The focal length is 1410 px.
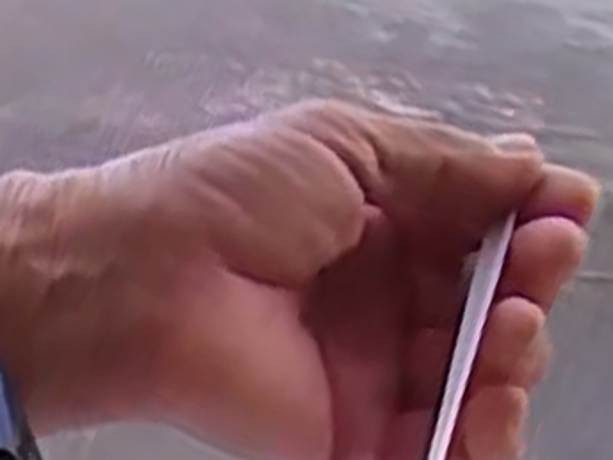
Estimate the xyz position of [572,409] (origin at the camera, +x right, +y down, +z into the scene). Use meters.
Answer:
(0.320, 0.216, 1.711)

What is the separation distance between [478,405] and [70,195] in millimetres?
102

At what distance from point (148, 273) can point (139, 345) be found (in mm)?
15

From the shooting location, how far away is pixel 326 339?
1.061 ft

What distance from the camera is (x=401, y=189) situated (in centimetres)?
33.0

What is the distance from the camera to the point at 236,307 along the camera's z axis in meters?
0.296

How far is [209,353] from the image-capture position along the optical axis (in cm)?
28.9

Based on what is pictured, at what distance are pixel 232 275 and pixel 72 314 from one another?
3.5cm

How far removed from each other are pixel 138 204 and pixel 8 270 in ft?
0.100

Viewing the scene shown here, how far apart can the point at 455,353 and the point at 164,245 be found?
0.084 metres

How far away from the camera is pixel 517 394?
0.314 metres

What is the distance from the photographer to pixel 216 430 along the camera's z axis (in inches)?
11.88

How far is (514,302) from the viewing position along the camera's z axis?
31.3 centimetres

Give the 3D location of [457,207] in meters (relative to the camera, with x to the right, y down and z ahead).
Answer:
(0.035, -0.005, 0.334)

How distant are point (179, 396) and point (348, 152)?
0.218 ft

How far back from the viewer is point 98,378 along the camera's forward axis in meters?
0.283

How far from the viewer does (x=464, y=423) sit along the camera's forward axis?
319 millimetres

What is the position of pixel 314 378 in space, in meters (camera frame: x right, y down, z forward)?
(0.002, 0.033, 0.314)
